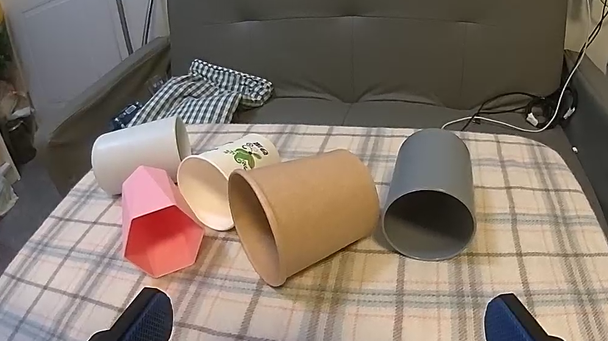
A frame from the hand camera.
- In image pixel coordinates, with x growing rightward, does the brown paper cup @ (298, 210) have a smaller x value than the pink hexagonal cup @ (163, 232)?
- No.
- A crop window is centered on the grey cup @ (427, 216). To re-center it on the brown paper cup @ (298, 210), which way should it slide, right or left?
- Left.
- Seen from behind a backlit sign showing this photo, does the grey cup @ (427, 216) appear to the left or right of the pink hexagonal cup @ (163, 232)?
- Left.
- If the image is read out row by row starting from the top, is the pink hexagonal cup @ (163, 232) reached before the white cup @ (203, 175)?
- No.
